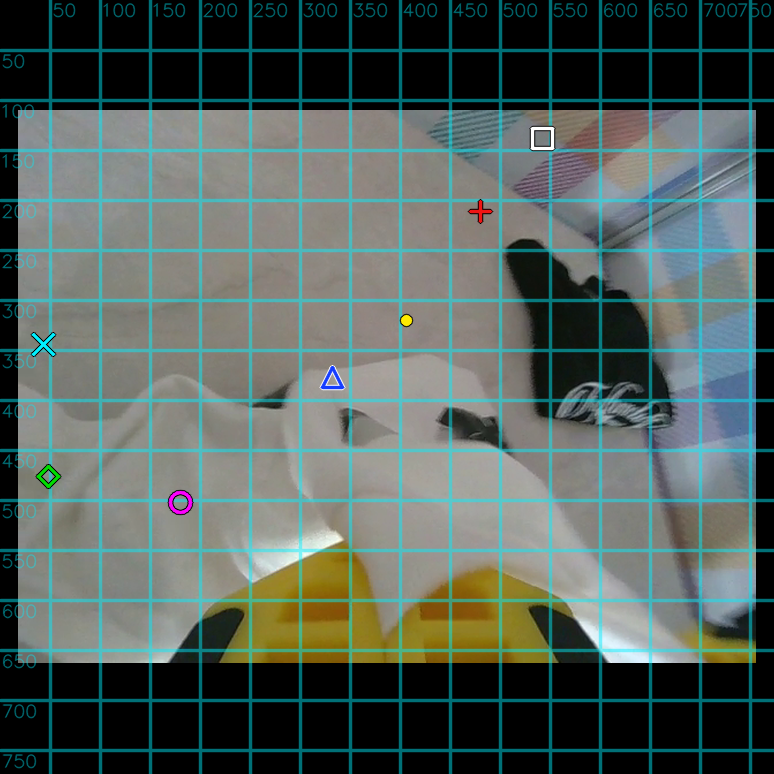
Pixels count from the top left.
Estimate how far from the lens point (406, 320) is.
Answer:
42.7 centimeters
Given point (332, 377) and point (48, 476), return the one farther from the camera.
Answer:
point (332, 377)
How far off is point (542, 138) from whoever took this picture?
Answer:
59.6 centimeters
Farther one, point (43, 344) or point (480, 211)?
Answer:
point (480, 211)
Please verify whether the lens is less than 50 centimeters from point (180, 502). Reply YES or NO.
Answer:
YES
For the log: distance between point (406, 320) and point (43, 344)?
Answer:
27.9 centimeters
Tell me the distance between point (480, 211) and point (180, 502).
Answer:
50.3 centimeters
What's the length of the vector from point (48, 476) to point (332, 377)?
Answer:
17.9 centimeters
